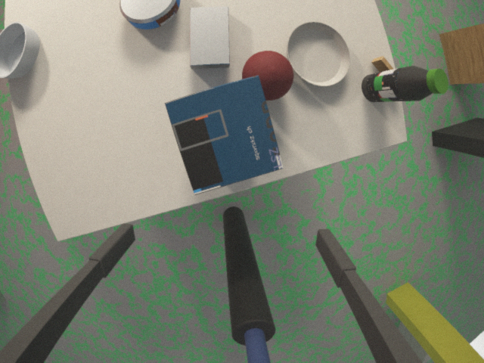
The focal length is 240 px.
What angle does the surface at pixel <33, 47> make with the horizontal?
83 deg
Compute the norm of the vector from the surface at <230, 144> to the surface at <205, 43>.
19cm
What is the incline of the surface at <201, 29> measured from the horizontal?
0 deg
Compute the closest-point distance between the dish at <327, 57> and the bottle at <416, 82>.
4cm
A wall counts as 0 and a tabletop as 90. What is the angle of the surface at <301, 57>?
90 deg
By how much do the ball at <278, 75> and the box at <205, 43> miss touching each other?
2cm
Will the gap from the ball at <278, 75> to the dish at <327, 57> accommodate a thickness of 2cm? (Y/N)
N
